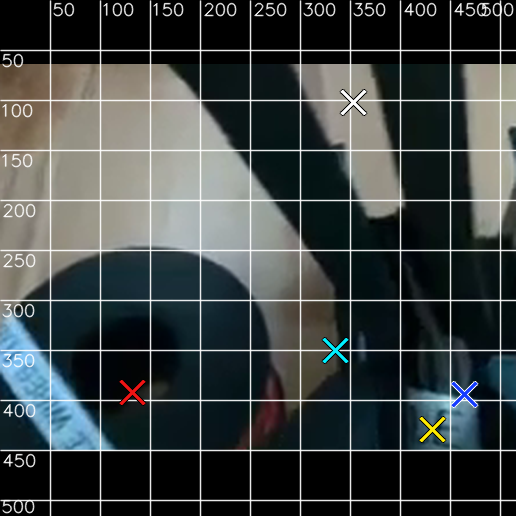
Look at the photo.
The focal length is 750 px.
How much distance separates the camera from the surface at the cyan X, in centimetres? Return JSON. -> {"result_cm": 20.4}
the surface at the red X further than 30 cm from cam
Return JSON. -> {"result": false}
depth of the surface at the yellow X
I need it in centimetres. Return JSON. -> {"result_cm": 9.9}
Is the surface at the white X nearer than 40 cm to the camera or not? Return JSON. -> {"result": true}
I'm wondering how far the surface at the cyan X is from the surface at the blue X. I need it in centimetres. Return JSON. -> {"result_cm": 10.0}
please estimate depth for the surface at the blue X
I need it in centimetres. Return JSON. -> {"result_cm": 10.4}
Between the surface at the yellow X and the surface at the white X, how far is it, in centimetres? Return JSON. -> {"result_cm": 17.5}
